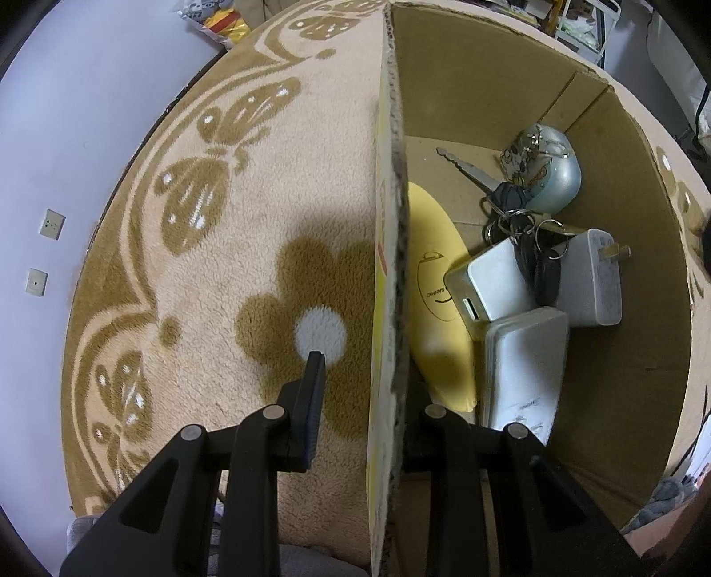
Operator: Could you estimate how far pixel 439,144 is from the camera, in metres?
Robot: 0.172 m
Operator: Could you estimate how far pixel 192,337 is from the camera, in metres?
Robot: 0.169 m
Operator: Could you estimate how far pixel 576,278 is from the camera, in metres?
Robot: 0.112 m
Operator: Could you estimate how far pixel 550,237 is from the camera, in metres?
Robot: 0.126 m
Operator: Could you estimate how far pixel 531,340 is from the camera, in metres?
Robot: 0.112 m
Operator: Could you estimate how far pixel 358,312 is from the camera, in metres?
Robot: 0.164 m
